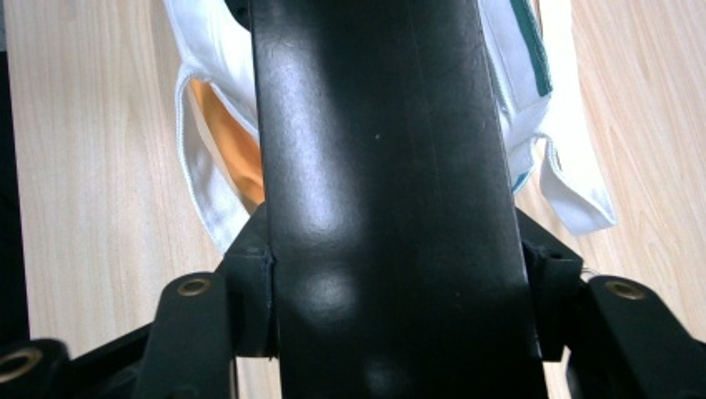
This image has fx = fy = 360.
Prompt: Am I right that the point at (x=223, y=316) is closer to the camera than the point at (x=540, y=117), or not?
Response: yes

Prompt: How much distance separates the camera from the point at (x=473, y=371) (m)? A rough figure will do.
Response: 0.07

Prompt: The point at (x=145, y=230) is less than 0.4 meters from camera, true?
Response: yes

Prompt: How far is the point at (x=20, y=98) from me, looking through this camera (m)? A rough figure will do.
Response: 0.23

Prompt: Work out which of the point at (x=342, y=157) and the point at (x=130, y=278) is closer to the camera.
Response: point at (x=342, y=157)

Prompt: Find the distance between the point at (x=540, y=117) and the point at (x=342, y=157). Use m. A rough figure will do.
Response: 0.15

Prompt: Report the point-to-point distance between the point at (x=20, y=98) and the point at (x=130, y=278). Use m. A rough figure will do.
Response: 0.13

